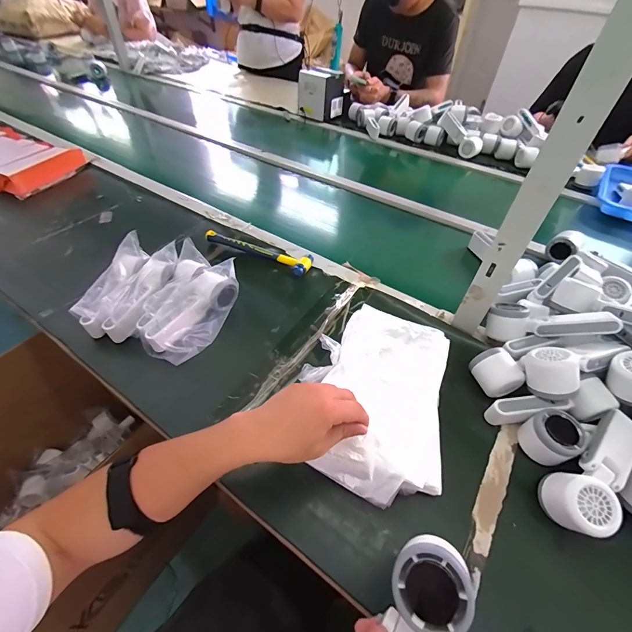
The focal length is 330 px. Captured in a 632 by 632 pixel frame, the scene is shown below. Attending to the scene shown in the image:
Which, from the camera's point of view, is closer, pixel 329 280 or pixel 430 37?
pixel 329 280

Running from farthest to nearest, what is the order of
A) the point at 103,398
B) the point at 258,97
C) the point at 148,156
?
1. the point at 258,97
2. the point at 148,156
3. the point at 103,398

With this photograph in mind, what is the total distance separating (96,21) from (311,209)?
1620 mm

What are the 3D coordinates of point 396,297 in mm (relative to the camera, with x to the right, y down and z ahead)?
(151, -34, 612)

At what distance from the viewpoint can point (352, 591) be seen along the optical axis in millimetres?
340

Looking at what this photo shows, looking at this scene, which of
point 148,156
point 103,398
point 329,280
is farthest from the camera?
point 148,156

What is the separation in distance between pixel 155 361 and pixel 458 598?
47.8 cm

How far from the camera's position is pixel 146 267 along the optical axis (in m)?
0.562

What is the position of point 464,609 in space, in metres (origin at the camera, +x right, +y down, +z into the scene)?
(0.107, 0.211, 0.234)

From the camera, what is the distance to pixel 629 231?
2.812 ft

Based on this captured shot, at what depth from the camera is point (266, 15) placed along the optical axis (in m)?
1.464

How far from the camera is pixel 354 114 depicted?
124.5 cm

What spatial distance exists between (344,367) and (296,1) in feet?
5.889

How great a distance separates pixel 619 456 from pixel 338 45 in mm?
1521

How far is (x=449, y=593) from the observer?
0.791ft

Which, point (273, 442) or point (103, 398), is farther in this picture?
point (103, 398)

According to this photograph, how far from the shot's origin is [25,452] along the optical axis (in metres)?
0.818

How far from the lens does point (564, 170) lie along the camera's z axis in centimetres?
35.2

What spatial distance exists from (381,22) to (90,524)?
1.831m

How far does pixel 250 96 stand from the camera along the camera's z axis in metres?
1.616

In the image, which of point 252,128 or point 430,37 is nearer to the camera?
point 430,37

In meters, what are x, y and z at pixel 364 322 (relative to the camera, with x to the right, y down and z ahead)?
(0.075, 0.009, 0.502)

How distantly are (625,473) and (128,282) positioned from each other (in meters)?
0.727
